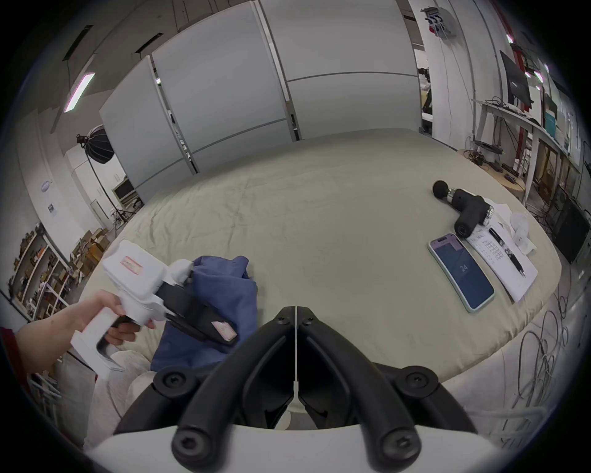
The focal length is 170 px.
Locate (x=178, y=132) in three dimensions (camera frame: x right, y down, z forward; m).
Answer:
(-1.077, -0.961, 1.188)

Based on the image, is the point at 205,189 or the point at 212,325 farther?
the point at 205,189

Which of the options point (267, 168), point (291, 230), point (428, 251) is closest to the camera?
point (428, 251)

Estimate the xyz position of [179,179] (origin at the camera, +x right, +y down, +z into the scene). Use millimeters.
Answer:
(-1210, -593, 1506)

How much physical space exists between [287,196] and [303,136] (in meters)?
1.091

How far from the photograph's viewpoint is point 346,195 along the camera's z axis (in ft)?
1.389

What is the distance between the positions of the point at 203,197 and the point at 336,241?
605 mm

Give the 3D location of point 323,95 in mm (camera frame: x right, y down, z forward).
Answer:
(216, -1105, 1066)

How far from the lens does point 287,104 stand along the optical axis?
3.713 feet

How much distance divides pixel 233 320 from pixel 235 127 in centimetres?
150.5

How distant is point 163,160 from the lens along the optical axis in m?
1.340

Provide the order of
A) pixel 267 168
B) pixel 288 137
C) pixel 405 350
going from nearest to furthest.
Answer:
1. pixel 405 350
2. pixel 267 168
3. pixel 288 137

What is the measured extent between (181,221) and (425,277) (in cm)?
73.5

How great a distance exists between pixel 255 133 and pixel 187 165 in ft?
2.459

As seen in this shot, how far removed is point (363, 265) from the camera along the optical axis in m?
0.279

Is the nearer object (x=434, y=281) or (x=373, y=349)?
(x=373, y=349)

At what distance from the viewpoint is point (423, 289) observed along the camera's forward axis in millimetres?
217

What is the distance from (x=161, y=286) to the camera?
190mm

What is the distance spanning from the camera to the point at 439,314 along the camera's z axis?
0.181 metres

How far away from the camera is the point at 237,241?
0.401 metres

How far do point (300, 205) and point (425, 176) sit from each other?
39.3 centimetres

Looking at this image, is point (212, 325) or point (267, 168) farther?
point (267, 168)

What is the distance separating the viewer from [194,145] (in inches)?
51.08
